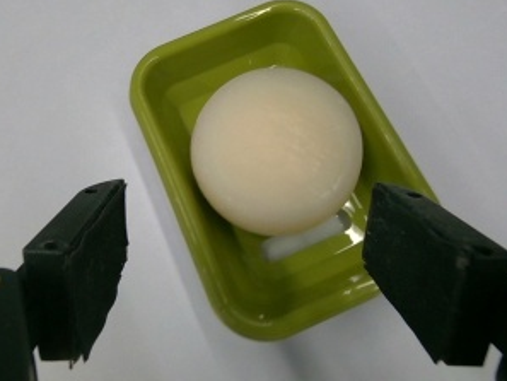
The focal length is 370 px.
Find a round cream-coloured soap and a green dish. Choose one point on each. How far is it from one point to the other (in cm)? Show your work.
Round cream-coloured soap: at (277, 149), depth: about 13.6 cm
Green dish: at (173, 81), depth: about 17.7 cm
Offset in the image plane: about 5.5 cm
Depth offset = 17.7 - 13.6 = 4.1 cm
Total distance = sqrt(offset in the image plane^2 + depth offset^2) = sqrt(5.5^2 + 4.1^2) = 6.9 cm
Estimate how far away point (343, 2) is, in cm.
20.4
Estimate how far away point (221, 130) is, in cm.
14.0
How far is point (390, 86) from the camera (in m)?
0.189
